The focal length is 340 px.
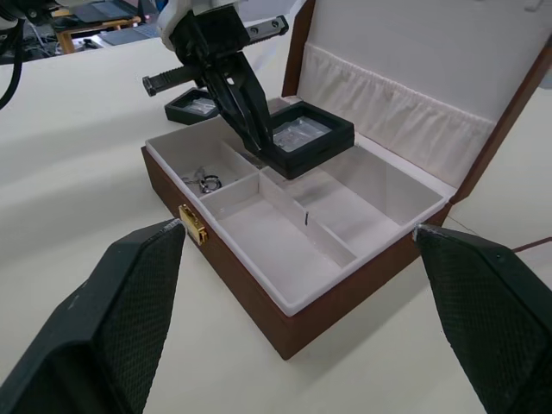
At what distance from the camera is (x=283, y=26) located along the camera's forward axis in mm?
309

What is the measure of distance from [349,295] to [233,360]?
0.296 feet

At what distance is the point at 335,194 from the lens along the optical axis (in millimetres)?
340

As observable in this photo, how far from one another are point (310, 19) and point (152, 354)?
14.60 inches

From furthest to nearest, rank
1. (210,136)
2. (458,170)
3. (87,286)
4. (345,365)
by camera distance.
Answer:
(210,136) > (458,170) > (345,365) > (87,286)

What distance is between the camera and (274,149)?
0.267 m

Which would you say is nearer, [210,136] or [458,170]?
[458,170]

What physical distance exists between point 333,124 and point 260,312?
171mm

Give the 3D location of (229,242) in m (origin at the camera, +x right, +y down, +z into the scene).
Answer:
(-0.032, 0.025, 0.228)

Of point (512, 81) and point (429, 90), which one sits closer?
point (512, 81)

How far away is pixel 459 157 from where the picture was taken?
271 millimetres

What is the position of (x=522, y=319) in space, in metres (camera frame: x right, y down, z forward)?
(0.044, 0.021, 0.061)

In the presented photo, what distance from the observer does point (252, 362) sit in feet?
0.737

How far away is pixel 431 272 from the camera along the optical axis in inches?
3.70

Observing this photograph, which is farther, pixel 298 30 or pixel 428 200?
pixel 298 30

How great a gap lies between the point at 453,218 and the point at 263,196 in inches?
7.32

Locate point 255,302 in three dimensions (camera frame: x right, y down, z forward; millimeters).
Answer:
(-14, 64, 224)

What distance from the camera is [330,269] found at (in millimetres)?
274

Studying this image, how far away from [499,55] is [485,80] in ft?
0.059

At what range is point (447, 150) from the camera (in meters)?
0.277

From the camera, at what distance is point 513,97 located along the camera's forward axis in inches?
8.98

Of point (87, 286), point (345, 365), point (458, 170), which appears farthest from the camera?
point (458, 170)

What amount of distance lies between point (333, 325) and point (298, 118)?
0.187 metres
